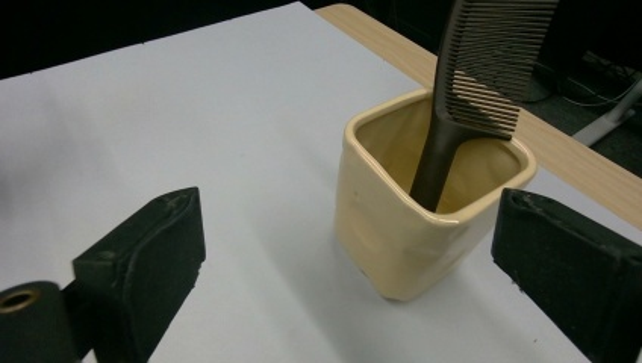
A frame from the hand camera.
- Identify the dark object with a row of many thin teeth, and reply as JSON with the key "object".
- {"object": "comb"}
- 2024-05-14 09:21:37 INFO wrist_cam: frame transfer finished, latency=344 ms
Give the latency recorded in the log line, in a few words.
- 344 ms
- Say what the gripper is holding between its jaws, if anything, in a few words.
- It isn't holding anything.
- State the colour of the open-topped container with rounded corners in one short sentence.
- The container is cream.
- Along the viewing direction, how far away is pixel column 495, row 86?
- 18.0 cm
